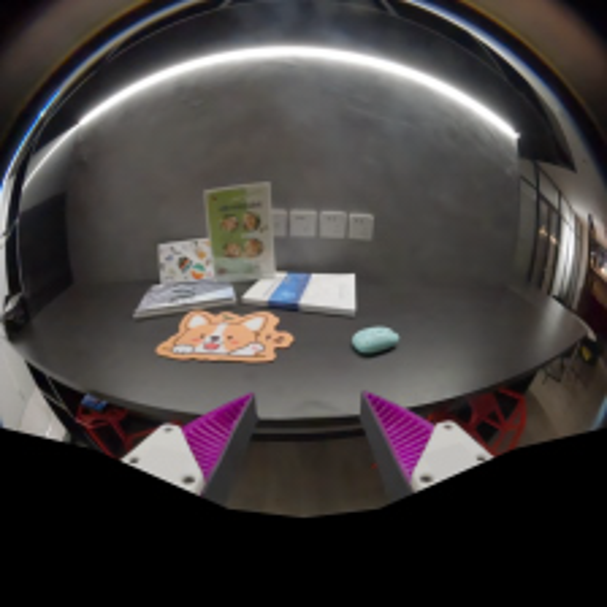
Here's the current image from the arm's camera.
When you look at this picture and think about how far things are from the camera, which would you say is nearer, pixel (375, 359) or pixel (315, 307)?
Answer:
Pixel (375, 359).
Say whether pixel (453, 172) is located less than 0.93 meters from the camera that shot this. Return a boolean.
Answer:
True
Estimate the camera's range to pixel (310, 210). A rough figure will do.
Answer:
0.55 meters.
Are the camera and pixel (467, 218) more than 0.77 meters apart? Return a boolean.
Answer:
False
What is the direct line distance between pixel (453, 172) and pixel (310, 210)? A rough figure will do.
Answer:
0.43 meters.
